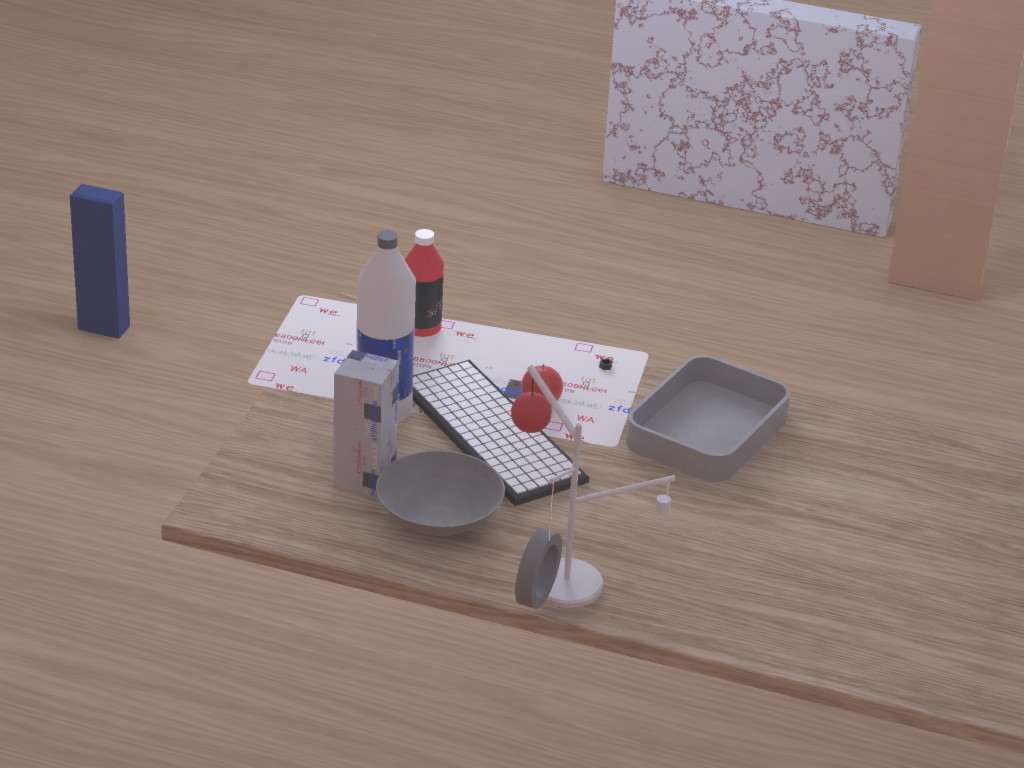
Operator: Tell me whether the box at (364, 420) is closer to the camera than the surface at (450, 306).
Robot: yes
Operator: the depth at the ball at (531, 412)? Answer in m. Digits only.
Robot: 3.26
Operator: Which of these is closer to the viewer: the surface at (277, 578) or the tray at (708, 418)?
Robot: tray at (708, 418)
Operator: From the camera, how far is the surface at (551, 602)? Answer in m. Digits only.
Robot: 3.32
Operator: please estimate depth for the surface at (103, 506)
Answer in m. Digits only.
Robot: 4.70
